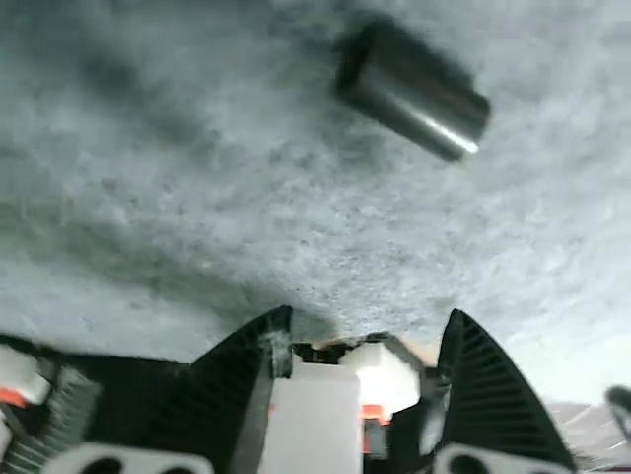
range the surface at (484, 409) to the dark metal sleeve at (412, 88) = 0.068 metres
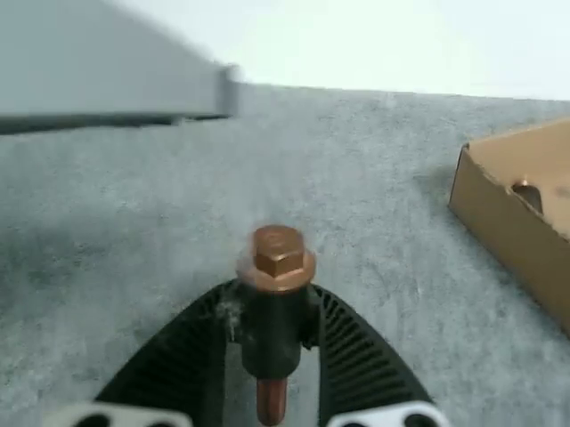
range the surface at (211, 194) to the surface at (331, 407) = 0.238 metres
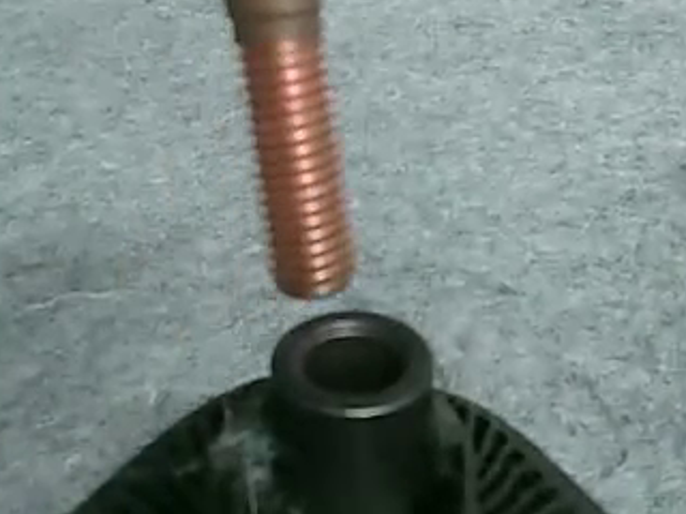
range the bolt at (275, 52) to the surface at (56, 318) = 0.201 metres
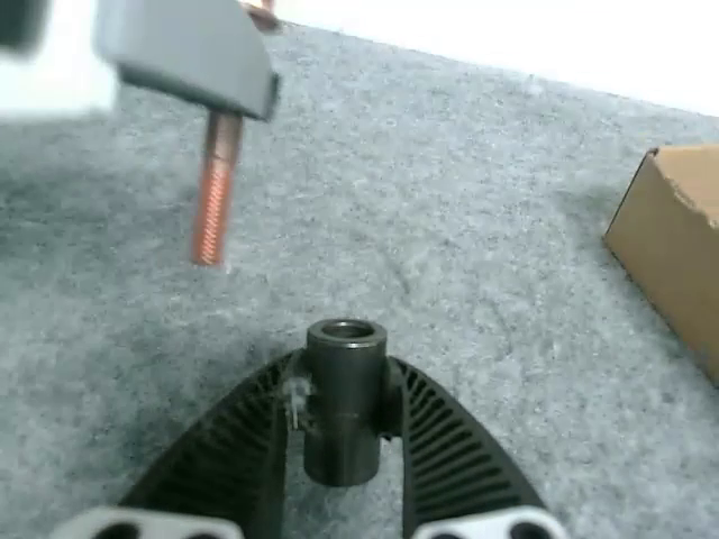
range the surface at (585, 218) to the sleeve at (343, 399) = 0.198 metres
